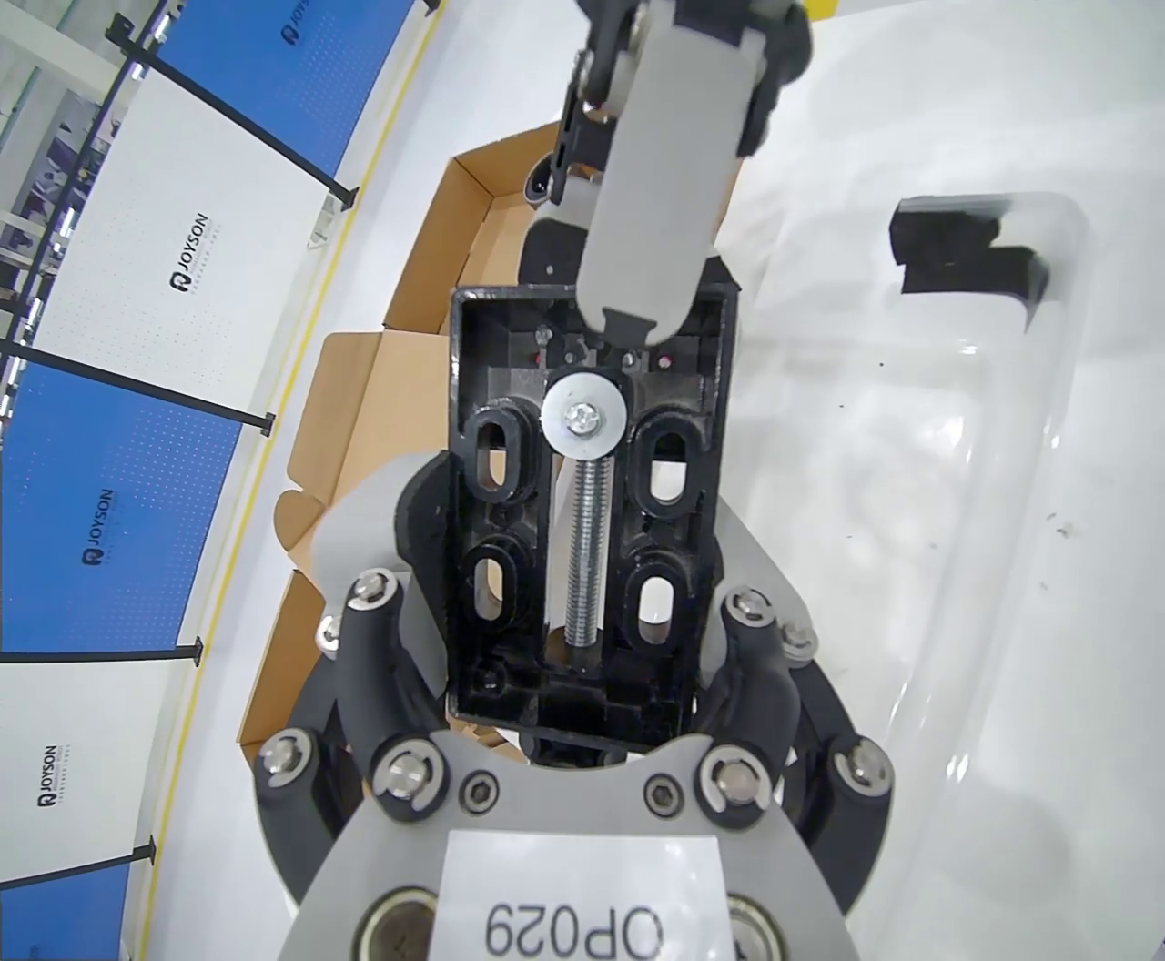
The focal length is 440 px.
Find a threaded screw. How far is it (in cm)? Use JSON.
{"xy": [582, 547], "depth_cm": 10.1}
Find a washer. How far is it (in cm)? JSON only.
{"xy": [582, 420], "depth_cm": 9.6}
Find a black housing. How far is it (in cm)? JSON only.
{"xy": [496, 510], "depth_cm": 10.6}
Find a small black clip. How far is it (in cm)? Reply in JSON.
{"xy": [965, 256], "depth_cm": 17.7}
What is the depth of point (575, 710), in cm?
10.5
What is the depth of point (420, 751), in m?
0.061
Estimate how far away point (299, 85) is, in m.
2.194
